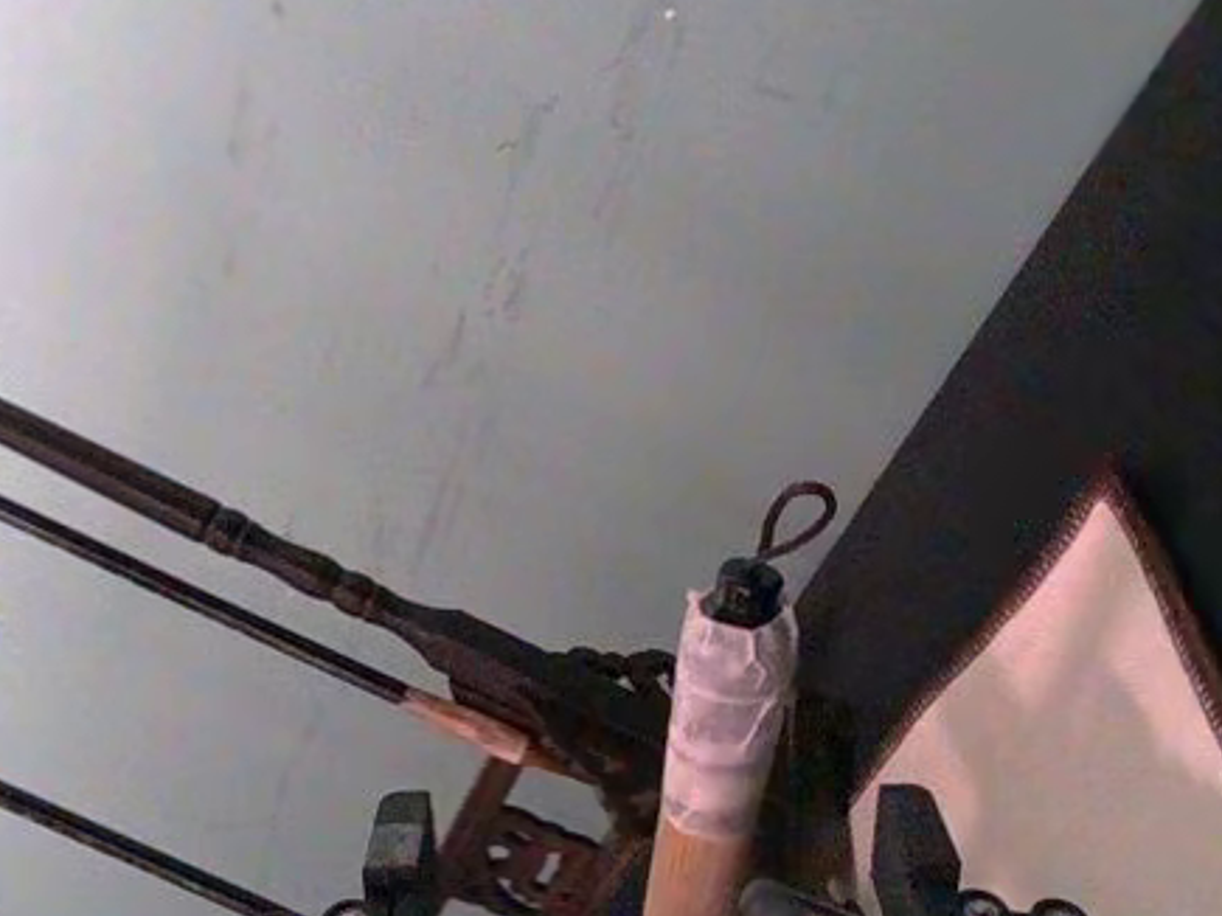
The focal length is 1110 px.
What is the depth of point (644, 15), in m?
0.383
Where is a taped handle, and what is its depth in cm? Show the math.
Pixel: (720, 712)
Edge pixels: (667, 753), (766, 775)
Span in the image = √((766 - 667)² + (775 - 753)²) = 101 px
Actual span ≈ 1.3 cm
Depth = focal length · actual span / span in the image = 1110 · 1.3 / 101 = 14.3 cm
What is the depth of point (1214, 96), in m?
0.310
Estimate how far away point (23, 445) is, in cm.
30.9
